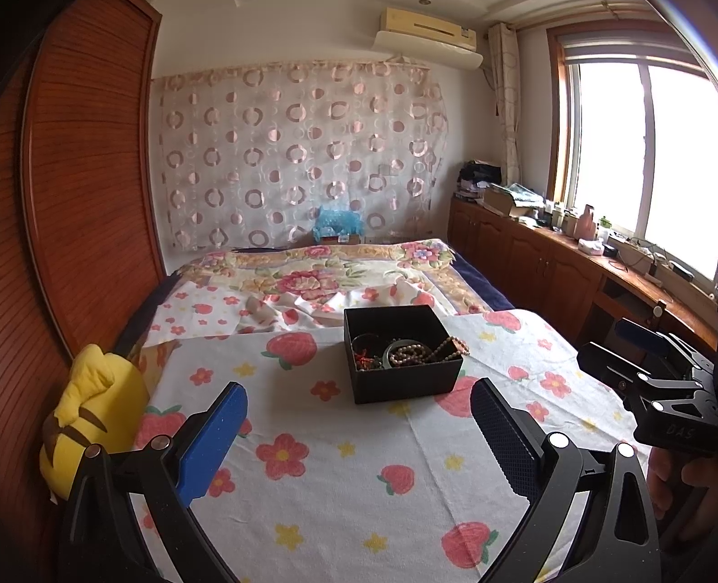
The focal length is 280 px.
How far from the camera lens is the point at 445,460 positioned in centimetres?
23.9

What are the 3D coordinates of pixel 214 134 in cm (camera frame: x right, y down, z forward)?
(-104.5, -115.5, 159.3)

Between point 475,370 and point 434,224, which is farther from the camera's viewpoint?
point 434,224

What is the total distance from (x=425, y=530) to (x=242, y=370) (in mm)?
296

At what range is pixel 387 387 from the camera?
298mm

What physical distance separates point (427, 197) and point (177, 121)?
6.848 ft

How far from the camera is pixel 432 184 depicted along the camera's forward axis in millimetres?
2127

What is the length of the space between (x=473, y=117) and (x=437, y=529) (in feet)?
8.526

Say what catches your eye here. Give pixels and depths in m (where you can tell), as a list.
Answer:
- strawberry-print cloth (337, 472): 0.229 m
- green bangle (392, 347)
- wooden wardrobe (79, 199)
- yellow plush toy (93, 413)
- floral blanket (324, 277): 1.243 m
- wooden cabinet (541, 249): 1.330 m

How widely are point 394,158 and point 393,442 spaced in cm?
209.9

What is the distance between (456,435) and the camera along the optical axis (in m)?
0.267

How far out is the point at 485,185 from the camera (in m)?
1.911

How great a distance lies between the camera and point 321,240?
6.524 feet

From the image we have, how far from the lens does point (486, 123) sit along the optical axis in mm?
1943

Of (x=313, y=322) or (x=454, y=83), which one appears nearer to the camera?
(x=313, y=322)

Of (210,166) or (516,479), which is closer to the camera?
(516,479)

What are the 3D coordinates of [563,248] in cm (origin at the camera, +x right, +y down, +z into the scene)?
(107.6, -23.9, 117.2)

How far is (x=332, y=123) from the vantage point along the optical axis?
177.8 cm
